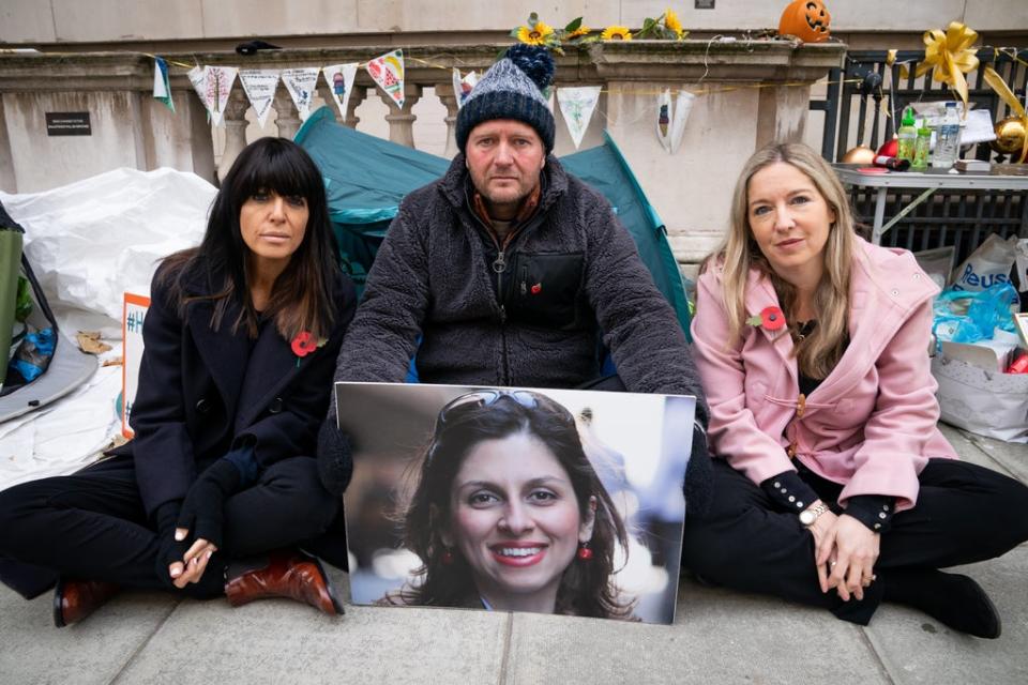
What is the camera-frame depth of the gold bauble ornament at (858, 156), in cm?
405.1
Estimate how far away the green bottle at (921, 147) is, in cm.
370.9
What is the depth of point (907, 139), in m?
3.74
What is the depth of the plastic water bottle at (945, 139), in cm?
369.7
